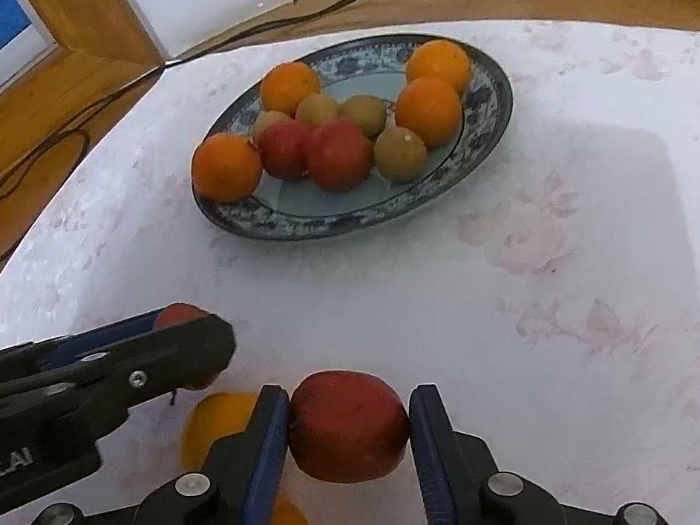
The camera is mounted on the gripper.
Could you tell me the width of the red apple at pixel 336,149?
about 3.0cm

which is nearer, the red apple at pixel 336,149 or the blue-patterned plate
the red apple

